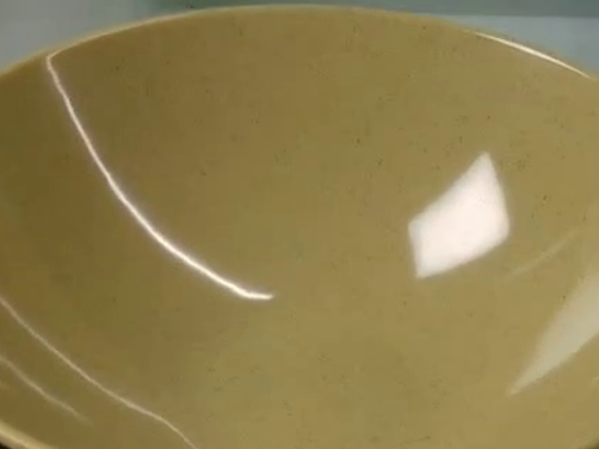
If I drew a straight line from the spot at pixel x=222, y=202 to the spot at pixel x=132, y=115, how long would it be?
(a) 75 millimeters
(b) 40 millimeters
(b) 40 millimeters
Please give distance of the spot at pixel x=147, y=21 from the spot at pixel x=49, y=153.
(a) 54 millimeters
(b) 100 millimeters
(a) 54 millimeters
From the camera, how far is the spot at pixel x=253, y=177?
(a) 664 millimeters
(b) 421 millimeters
(c) 267 millimeters
(d) 169 millimeters
(b) 421 millimeters
What's the distance from my viewpoint to the spot at pixel x=132, y=115?
(a) 402 millimeters
(b) 206 millimeters
(c) 105 millimeters
(a) 402 millimeters
